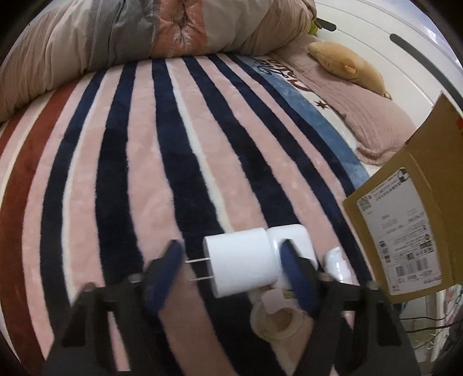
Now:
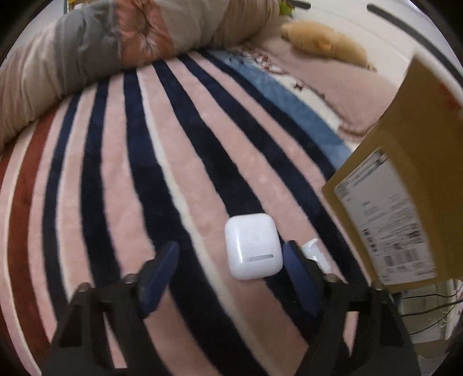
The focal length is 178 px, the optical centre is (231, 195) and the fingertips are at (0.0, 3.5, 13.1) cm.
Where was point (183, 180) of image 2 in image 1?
[219, 173]
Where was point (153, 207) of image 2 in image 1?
[186, 197]
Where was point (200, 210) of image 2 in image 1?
[236, 206]
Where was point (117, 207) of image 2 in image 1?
[143, 191]
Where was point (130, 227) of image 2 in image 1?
[158, 215]
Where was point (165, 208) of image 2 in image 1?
[199, 199]
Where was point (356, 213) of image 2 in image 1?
[374, 225]
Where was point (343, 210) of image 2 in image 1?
[363, 222]
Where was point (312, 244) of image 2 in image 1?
[335, 251]
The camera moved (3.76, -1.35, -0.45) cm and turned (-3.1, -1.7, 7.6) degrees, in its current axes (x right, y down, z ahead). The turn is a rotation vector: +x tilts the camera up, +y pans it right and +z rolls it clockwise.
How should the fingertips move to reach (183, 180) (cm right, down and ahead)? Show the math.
Same point in image 1: (219, 173)
Lens distortion: small
With the camera's turn undone = (219, 173) rotated by (3.1, 1.7, -7.6) degrees = (221, 165)
Disparity in x = 221 - 183 = 38 px
Pixels from centre = 221 - 231 = -10 px
Depth = (focal length × move right - pixels from centre × move ahead) / disparity = (178 × 3.76 - (-10) × (-0.45)) / 38 = (669.28 - 4.5) / 38 = 664.78 / 38 = 17.5 cm
Right of the camera = (x - centre x) × depth / focal length = (183 - 231) × 17.5 / 178 = -4.7 cm
Down from the camera = (y - centre y) × depth / focal length = (180 - 195) × 17.5 / 178 = -1.5 cm
Offset = (right, down, depth) - fingertips = (-4.7, -1.5, 17.5) - (0.0, 3.5, 13.1) = (-4.7, -5.0, 4.4) cm
Between the fingers? no
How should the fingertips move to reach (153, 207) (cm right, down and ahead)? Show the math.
Same point in image 1: (186, 197)
Lens distortion: too large to triangulate
Depth ≈ 15.2 cm
Right of the camera ≈ -7.1 cm
Down from the camera ≈ 1.1 cm
Offset = (right, down, depth) - fingertips = (-7.1, 1.1, 15.2) - (0.0, 3.5, 13.1) = (-7.1, -2.4, 2.1) cm
Between the fingers? no
